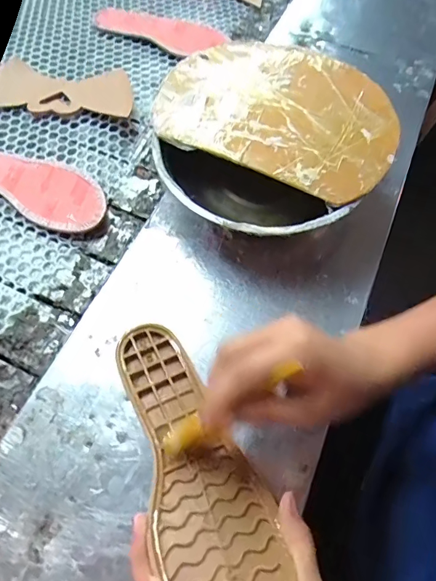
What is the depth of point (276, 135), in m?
0.412
